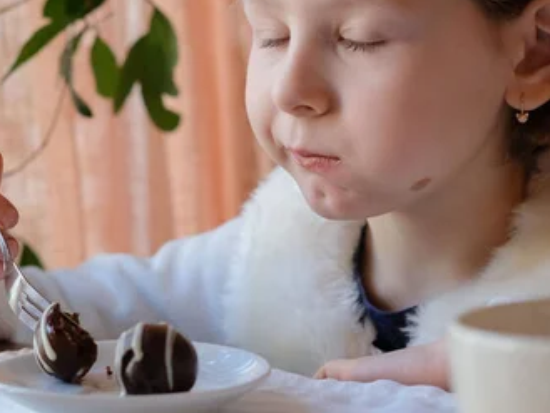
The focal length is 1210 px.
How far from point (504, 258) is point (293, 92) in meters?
0.25

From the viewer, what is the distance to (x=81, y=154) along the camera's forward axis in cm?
204

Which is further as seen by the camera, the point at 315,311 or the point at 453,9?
the point at 315,311

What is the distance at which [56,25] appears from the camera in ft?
4.95

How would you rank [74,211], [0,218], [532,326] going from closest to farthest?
[532,326] < [0,218] < [74,211]

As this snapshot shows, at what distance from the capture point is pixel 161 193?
2.17m

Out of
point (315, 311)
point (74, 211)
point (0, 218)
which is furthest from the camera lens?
point (74, 211)

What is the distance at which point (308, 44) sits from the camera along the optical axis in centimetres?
87

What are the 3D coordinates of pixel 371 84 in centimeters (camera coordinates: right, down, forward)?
(7, -9, 88)

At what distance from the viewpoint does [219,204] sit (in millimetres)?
2304

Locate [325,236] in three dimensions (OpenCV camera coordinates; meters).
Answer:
(0.05, 0.03, 1.16)

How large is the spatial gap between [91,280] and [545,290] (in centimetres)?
43

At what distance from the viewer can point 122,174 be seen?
2.12 meters

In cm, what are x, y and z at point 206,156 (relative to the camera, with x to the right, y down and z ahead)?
(-13, -9, 225)

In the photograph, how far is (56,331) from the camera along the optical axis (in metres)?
0.72

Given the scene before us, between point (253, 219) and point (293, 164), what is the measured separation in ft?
0.83

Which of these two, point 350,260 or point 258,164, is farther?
point 258,164

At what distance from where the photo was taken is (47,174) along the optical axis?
194 cm

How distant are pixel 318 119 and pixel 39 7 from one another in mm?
1054

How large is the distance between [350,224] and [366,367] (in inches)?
15.7

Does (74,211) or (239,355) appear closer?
(239,355)

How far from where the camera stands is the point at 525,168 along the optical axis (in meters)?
1.09

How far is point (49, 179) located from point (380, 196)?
109 centimetres
